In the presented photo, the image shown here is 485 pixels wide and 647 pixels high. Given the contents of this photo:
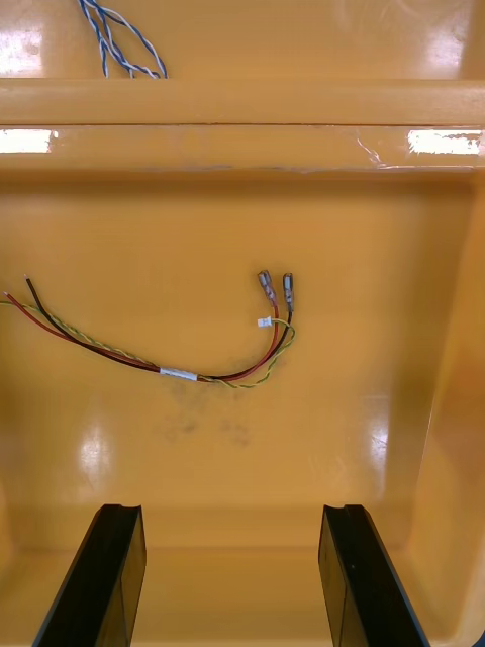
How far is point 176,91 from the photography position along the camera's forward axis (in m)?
0.144

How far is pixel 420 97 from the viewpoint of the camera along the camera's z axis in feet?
0.477

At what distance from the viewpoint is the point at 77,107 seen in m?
0.145

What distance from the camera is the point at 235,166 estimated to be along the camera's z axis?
153 mm

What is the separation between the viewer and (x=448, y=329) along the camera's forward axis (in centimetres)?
24.5

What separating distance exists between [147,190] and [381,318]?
0.513ft

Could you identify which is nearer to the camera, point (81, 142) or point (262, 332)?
point (81, 142)

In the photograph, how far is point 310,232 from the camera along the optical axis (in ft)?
0.740

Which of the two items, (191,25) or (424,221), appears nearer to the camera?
(191,25)

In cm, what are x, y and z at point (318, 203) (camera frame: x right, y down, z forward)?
(4.7, -6.6, 22.0)

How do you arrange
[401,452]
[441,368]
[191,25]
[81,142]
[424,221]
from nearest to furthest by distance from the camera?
[81,142]
[191,25]
[424,221]
[441,368]
[401,452]

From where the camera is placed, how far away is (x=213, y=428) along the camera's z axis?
26.7 cm

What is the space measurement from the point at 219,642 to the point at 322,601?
75 mm

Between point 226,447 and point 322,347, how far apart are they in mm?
95

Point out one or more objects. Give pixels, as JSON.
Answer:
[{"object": "red-and-yellow cable", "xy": [178, 373]}]

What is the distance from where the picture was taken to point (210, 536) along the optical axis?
0.983 feet

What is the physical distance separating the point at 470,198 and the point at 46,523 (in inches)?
13.97

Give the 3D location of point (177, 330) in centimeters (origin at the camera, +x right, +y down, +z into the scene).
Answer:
(-3.4, 0.4, 24.4)
